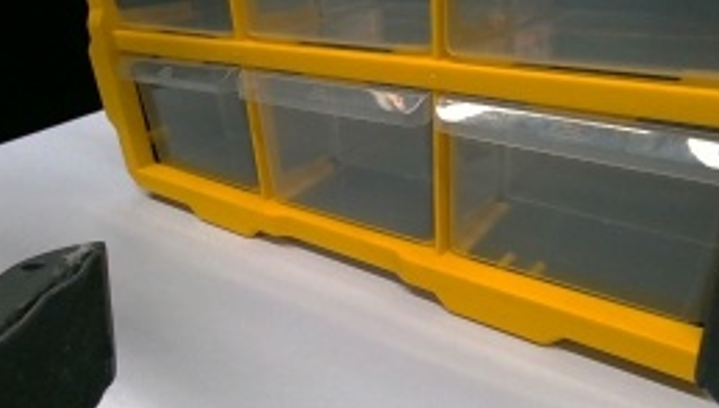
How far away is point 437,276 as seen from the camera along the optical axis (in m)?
0.289

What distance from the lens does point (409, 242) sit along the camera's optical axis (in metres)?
0.307

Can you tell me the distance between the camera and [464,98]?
249 millimetres

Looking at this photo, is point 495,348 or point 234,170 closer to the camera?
point 495,348

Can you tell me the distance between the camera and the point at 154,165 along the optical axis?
432 mm

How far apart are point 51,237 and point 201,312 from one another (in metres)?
0.157

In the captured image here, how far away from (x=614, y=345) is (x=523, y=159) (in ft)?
0.275

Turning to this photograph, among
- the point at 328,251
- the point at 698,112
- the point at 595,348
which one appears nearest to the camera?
the point at 698,112

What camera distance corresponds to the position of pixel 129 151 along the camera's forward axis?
427mm

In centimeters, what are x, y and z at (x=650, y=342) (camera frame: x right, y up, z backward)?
(11.2, -5.4, -23.4)

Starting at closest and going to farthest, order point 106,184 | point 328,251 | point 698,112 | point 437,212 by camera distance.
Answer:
point 698,112 → point 437,212 → point 328,251 → point 106,184

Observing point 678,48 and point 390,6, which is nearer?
point 678,48

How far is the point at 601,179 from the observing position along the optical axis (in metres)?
0.236

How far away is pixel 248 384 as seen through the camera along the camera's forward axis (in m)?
0.262

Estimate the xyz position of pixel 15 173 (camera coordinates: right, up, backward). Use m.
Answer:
(-0.298, 0.026, -0.514)

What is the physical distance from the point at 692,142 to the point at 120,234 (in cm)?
33.5

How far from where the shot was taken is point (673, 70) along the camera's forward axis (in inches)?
7.95

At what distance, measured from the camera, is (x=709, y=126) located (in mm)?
200

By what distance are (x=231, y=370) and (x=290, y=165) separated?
12.3 cm

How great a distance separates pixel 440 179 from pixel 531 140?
5.6cm

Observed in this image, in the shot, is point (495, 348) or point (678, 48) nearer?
point (678, 48)

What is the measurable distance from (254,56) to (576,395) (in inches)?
8.66

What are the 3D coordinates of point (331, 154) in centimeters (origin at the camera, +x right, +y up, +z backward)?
(-1.5, 2.6, -31.9)
